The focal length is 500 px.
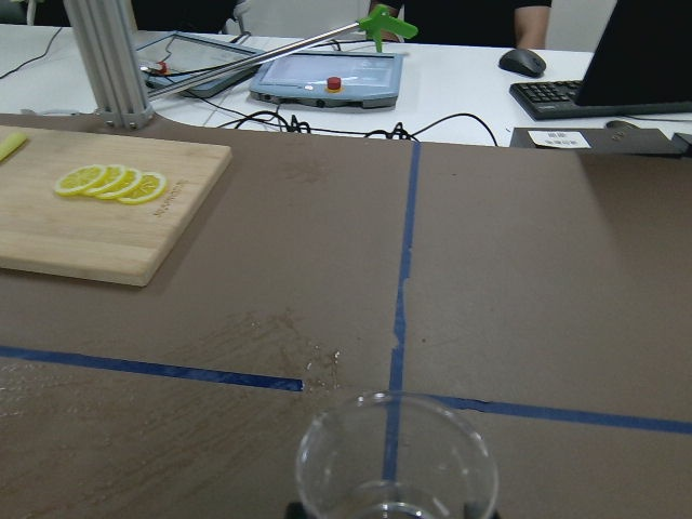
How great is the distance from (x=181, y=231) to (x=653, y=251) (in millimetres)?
483

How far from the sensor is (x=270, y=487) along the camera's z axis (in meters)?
0.33

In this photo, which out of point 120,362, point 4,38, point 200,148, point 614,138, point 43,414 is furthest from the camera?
point 4,38

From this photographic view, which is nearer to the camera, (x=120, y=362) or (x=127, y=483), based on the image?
(x=127, y=483)

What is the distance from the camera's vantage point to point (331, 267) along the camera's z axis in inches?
19.16

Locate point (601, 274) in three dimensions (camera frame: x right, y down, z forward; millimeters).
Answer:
(244, 16, 480)

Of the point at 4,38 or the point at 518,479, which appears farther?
the point at 4,38

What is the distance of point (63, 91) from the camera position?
40.73 inches

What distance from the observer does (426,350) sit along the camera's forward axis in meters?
0.41

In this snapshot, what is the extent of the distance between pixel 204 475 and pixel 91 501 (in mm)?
72

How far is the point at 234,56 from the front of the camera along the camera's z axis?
1.09 m

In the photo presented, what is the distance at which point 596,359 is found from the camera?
0.41 m

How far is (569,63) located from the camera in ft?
3.74

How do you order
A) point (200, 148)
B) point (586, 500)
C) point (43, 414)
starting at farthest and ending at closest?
1. point (200, 148)
2. point (43, 414)
3. point (586, 500)

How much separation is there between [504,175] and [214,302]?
0.38 m

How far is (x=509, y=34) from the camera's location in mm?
1369

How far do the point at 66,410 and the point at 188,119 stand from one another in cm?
69.2

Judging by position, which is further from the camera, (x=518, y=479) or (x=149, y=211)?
(x=149, y=211)

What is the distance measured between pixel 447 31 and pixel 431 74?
0.39 metres

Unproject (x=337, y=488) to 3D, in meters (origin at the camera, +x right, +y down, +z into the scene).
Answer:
(-0.003, 0.085, 0.185)

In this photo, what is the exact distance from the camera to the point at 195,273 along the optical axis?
479 mm

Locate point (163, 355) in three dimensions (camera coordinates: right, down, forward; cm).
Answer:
(-14.9, 7.9, 40.7)

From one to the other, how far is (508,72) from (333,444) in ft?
3.58
